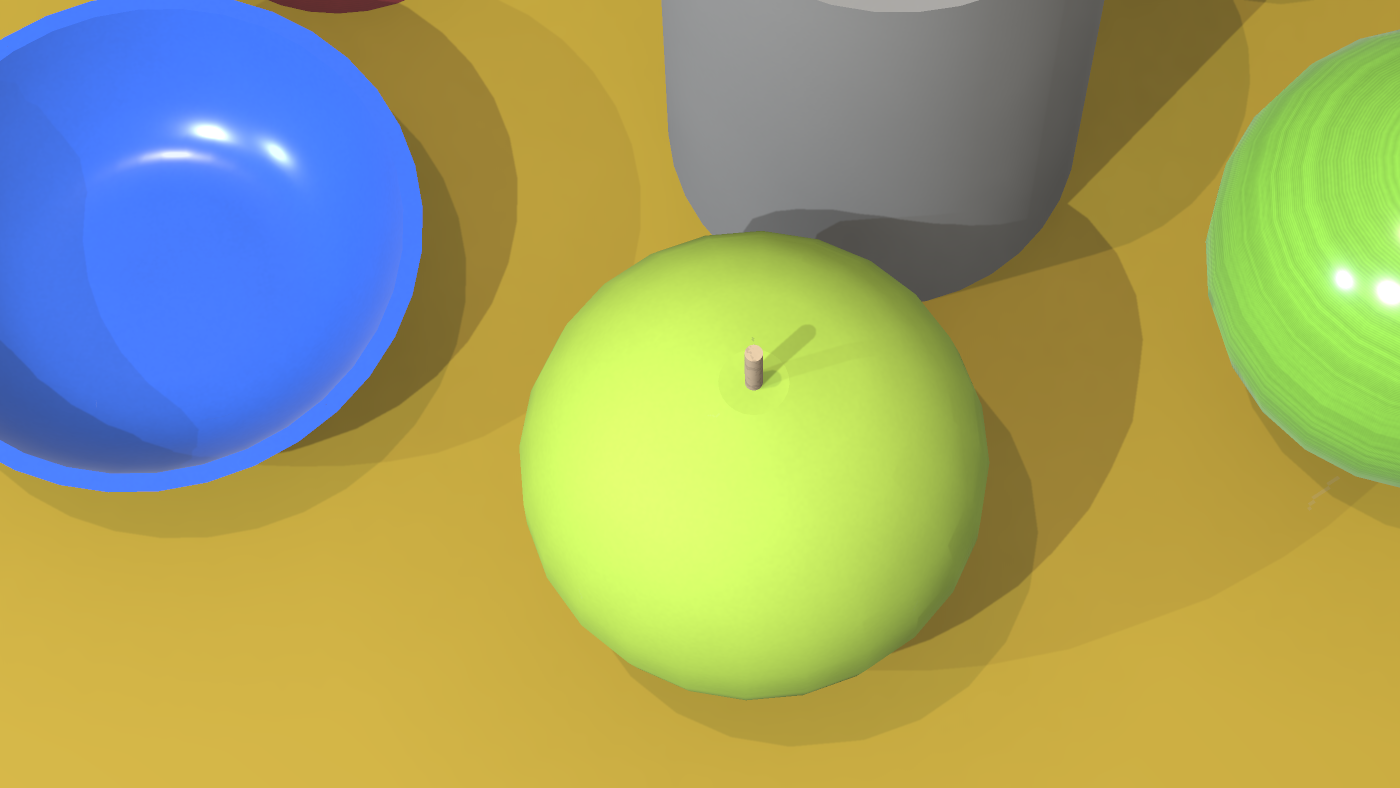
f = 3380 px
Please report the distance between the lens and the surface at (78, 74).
roughly 541mm
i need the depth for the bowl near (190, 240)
roughly 542mm
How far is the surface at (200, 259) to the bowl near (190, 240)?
roughly 4mm
